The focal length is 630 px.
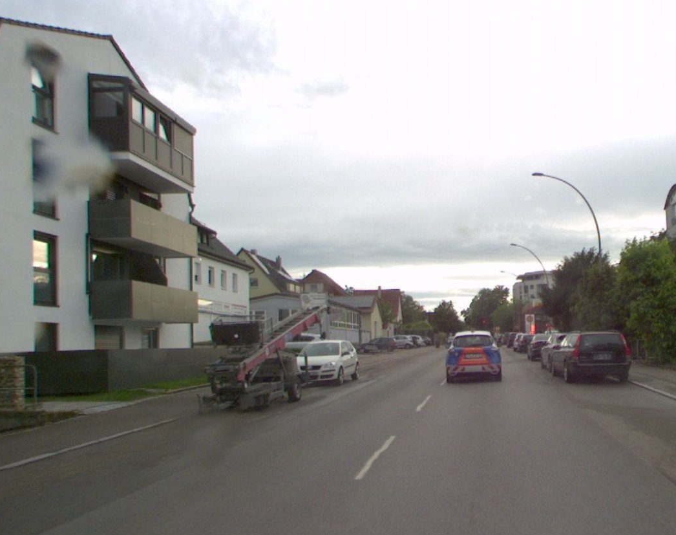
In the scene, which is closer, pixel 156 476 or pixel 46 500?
pixel 46 500

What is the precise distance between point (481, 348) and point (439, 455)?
10911 millimetres

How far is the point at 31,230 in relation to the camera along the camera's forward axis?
862 inches

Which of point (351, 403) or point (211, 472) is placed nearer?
point (211, 472)

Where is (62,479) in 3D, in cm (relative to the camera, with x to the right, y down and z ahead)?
(-311, 250, 812)

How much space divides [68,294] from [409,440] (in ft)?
58.0

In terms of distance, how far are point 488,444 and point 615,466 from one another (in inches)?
81.0

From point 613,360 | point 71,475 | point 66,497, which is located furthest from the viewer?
point 613,360

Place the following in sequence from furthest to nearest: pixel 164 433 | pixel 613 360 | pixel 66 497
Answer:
pixel 613 360
pixel 164 433
pixel 66 497

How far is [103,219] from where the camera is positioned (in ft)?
80.3

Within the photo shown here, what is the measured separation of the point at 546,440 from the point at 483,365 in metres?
9.93

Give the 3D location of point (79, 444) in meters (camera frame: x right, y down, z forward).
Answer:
(-3.95, 2.85, 11.01)

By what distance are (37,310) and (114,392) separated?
5.32m

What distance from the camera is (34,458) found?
9977 mm

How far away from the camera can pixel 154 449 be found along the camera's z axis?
386 inches

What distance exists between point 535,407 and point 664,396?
329 cm

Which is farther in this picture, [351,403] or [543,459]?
[351,403]

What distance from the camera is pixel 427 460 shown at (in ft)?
23.3

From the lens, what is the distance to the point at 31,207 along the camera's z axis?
22.1 metres

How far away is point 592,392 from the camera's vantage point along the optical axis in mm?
13541

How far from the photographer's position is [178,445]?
10.2 metres

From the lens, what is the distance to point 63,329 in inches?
903

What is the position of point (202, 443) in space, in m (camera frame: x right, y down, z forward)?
(-1.92, 2.65, 9.98)
